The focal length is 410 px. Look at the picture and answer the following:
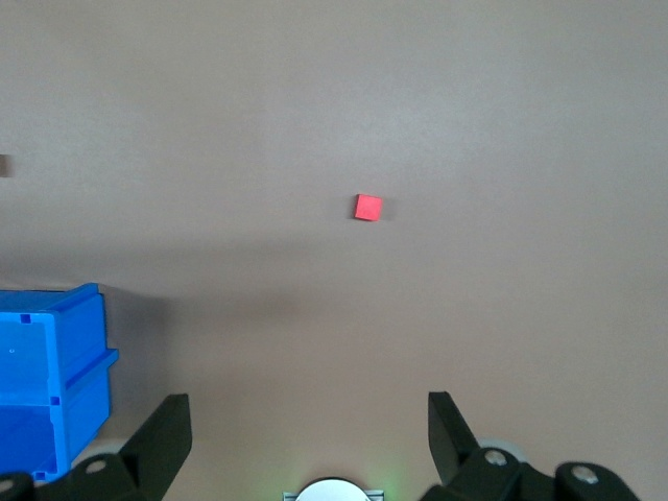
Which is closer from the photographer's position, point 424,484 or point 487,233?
point 487,233

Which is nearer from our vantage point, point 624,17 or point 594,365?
point 624,17

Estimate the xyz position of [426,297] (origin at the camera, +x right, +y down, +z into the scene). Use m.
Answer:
(0.149, 0.076, 0.669)

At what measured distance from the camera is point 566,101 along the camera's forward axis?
613mm

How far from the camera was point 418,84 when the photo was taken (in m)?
0.609

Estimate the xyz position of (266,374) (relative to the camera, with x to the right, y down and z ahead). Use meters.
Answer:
(-0.120, 0.210, 0.695)

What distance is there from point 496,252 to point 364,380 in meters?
0.309

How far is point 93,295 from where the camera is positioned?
0.638 meters

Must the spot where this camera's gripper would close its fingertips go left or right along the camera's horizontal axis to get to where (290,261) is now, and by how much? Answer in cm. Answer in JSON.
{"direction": "left", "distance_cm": 6.4}

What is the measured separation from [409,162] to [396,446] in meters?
0.495

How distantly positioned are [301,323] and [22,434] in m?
0.474

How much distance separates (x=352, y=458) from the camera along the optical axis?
2.374 feet

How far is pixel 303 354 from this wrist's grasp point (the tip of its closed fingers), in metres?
0.538

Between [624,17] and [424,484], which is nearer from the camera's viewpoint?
[624,17]

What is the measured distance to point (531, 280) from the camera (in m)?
0.664

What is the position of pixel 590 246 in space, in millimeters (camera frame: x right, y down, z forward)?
(413, -9, 653)

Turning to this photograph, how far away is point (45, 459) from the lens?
58.3 cm

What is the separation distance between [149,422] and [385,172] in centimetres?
55.4

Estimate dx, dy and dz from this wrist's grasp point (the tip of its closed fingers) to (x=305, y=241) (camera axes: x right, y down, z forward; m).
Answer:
(-0.040, -0.077, 0.489)

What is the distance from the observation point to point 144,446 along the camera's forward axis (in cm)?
11.5

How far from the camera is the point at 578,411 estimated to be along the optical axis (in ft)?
2.317

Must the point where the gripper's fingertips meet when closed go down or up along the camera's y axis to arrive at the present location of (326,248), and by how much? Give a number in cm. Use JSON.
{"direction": "up", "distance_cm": 6.5}

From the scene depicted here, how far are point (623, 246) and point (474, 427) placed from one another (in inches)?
15.55

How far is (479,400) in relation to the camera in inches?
27.65

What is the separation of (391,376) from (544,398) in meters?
0.272
